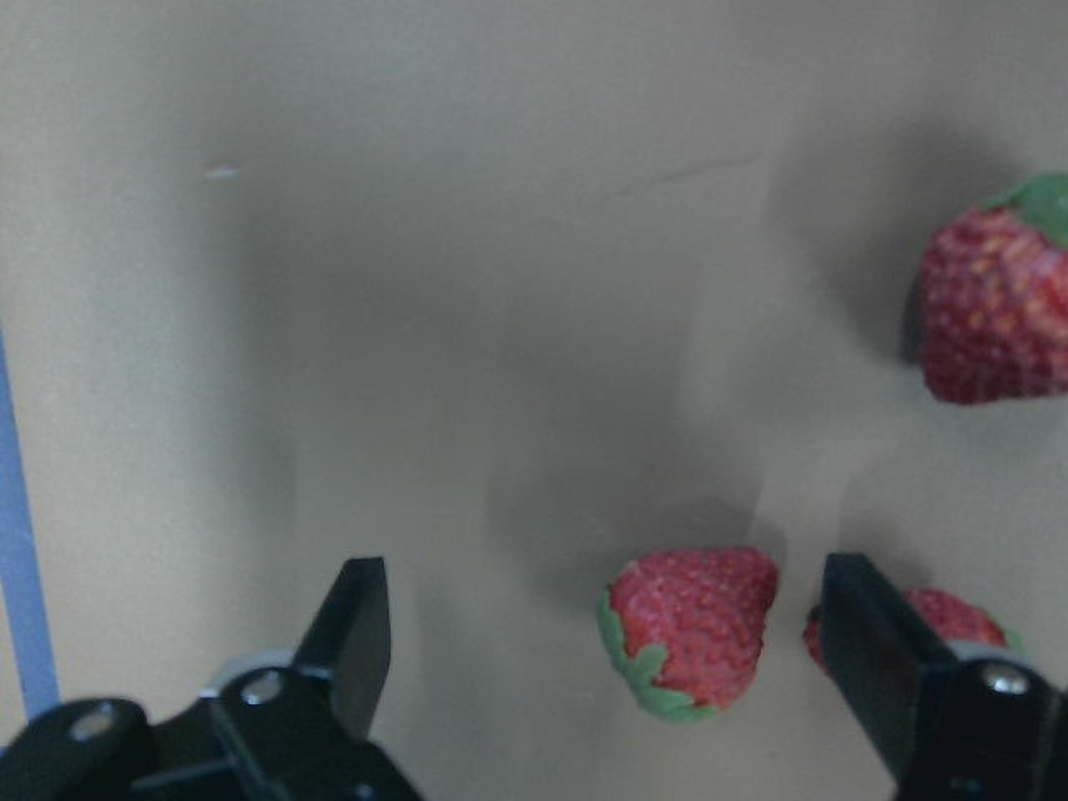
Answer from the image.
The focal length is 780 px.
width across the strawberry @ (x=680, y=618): 1.1 in
